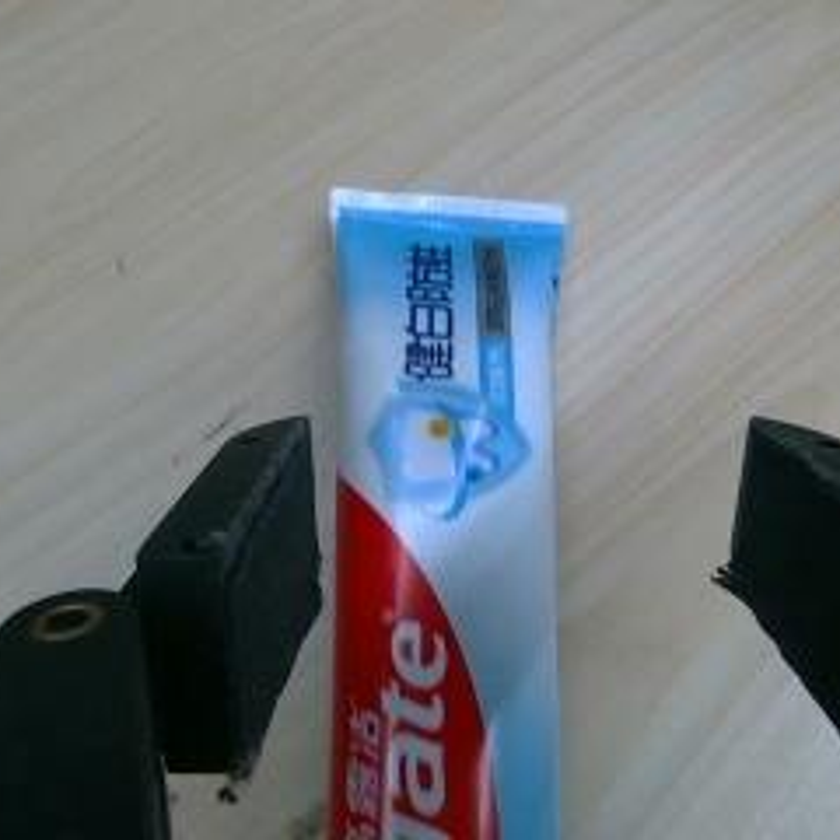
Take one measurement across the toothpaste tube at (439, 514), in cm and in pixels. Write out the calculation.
Real size ≈ 4.2 cm
Opposite edges: (339, 514), (552, 515)
Size in the image = √((552 − 339)² + (515 − 514)²) = 213 px
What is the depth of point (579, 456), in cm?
17.7
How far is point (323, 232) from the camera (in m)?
0.20
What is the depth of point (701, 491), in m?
0.17
